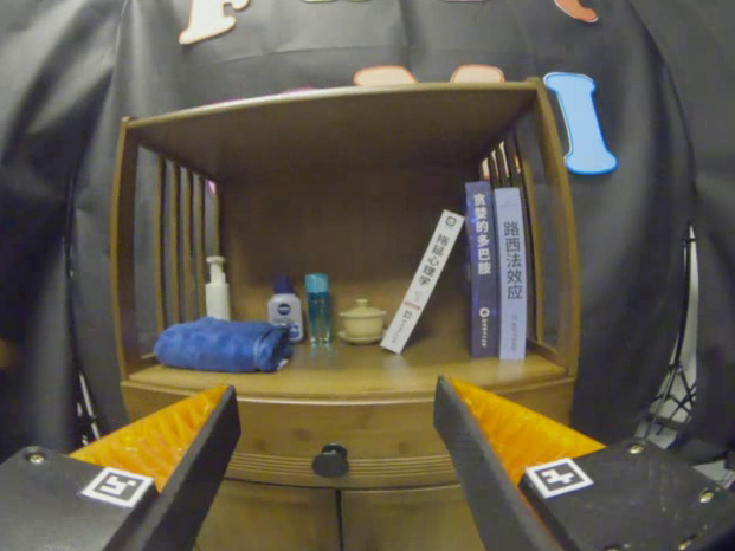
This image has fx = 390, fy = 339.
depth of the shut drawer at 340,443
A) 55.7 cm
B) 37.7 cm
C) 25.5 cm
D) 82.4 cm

B

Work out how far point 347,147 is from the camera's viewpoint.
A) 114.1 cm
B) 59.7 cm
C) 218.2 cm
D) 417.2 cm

B

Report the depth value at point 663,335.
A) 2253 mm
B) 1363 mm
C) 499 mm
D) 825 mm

D

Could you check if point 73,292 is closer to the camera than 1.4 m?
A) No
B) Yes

B

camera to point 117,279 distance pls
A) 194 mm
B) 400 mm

B

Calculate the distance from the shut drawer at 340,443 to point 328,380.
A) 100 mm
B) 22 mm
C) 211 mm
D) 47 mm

A

